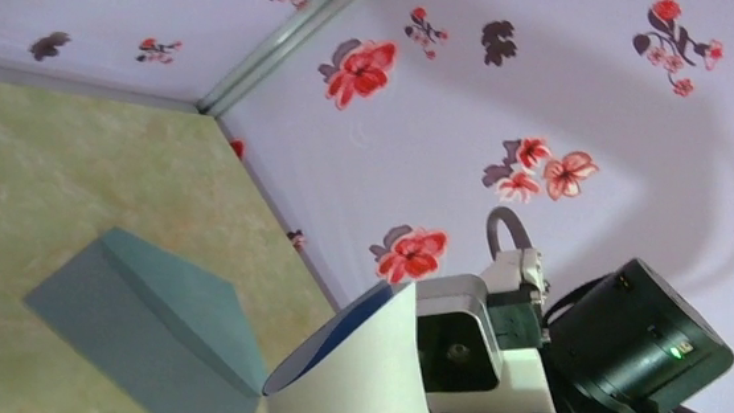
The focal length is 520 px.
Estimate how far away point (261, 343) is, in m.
0.589
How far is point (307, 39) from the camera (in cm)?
76.0
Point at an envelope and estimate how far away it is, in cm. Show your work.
Pixel: (150, 338)
Opposite edges: (78, 253), (256, 405)
Span in pixels = √((256 − 78)² + (405 − 253)²) = 234 px
Physical span ≈ 21.9 cm
Depth = focal length × physical span ÷ span in pixels = 520 × 21.9 ÷ 234 = 48.7 cm
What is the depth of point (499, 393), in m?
0.210
